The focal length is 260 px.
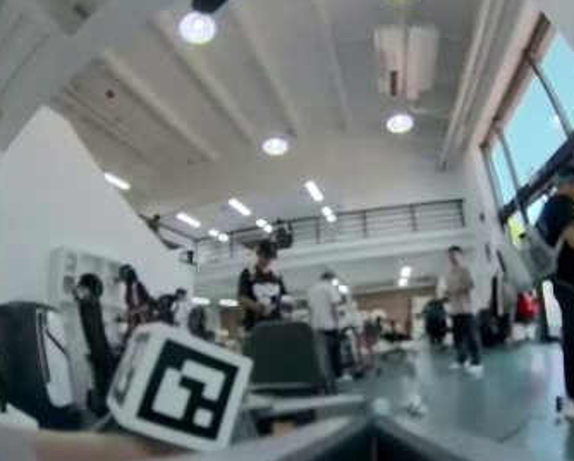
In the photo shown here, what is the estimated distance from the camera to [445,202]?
18.350 ft

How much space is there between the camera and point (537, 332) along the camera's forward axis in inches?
98.11

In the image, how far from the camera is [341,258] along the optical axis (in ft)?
19.72

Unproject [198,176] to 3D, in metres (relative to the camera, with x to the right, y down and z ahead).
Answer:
(-2.618, -1.613, 8.050)

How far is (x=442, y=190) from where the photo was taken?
568.3 centimetres

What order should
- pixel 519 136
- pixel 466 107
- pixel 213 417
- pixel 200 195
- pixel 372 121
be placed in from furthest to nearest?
pixel 200 195 → pixel 372 121 → pixel 466 107 → pixel 519 136 → pixel 213 417

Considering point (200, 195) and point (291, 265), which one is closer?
point (291, 265)

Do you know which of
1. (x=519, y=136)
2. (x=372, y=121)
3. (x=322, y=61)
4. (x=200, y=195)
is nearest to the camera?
(x=519, y=136)

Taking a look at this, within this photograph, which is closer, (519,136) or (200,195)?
(519,136)

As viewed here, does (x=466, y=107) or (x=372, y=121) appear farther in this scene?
(x=372, y=121)

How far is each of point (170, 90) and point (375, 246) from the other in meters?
5.94

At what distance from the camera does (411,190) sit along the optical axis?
19.521 ft

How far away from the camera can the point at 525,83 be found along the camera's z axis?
2818 millimetres

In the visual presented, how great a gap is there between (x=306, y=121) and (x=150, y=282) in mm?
5109

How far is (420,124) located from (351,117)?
5.542 feet

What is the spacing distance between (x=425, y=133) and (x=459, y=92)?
2.20 metres

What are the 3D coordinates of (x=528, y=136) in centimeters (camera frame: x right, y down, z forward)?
(360.2, -177.3, 295.2)

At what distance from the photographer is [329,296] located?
3.12 metres

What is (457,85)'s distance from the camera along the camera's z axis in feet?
14.73

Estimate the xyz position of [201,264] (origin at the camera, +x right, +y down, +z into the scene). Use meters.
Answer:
(-2.370, 0.861, 7.377)

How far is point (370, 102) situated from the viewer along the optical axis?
575.5 cm

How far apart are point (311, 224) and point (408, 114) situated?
11.788 ft

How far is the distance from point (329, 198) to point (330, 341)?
4.53m
